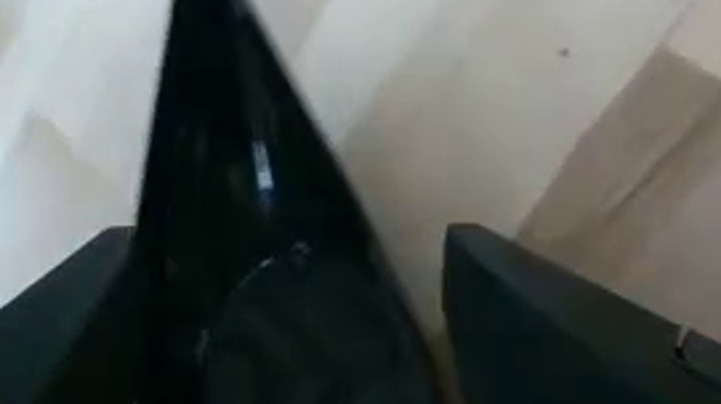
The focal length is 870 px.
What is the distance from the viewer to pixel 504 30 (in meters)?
0.121

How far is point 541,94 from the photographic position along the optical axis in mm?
119

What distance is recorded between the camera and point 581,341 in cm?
8.0

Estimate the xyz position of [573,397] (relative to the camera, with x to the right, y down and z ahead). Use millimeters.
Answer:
(18, 17, 82)

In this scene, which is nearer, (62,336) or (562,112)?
(62,336)

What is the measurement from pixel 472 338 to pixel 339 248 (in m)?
0.029

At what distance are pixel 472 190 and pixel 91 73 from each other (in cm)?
7.2

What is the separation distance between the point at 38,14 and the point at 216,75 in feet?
0.193

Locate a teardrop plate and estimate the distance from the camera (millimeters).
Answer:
(278,370), 128 millimeters

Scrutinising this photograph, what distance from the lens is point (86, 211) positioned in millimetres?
151

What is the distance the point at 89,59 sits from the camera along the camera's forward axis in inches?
5.95

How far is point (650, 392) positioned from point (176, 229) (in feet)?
0.237

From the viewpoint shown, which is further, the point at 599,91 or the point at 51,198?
the point at 51,198

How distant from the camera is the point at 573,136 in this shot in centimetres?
11.8

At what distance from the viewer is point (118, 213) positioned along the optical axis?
5.81 inches

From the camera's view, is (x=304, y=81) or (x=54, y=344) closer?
(x=54, y=344)

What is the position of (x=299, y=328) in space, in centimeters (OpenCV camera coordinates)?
(-0.9, 1.8, 12.7)

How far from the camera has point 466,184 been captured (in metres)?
0.124
